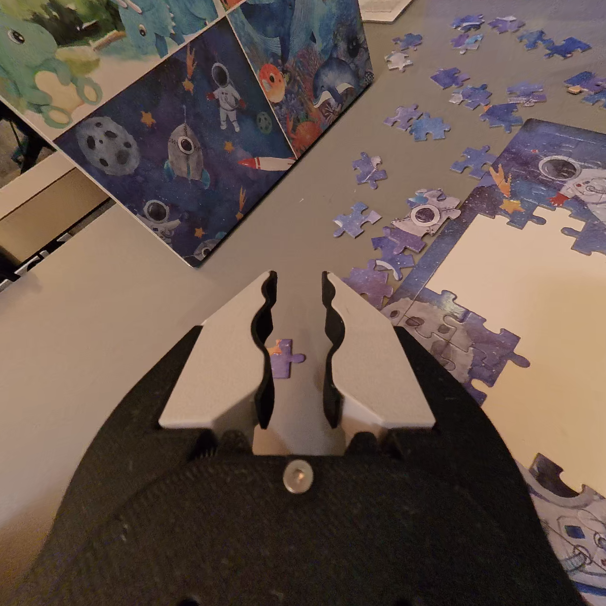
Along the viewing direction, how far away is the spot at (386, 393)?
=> Roughly 7.1 centimeters
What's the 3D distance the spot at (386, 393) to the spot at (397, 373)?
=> Roughly 0.9 centimeters
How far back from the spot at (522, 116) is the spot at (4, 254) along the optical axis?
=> Roughly 3.7 centimeters
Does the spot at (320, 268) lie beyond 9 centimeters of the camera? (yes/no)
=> Yes
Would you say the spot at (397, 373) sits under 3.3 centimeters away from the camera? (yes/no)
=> No
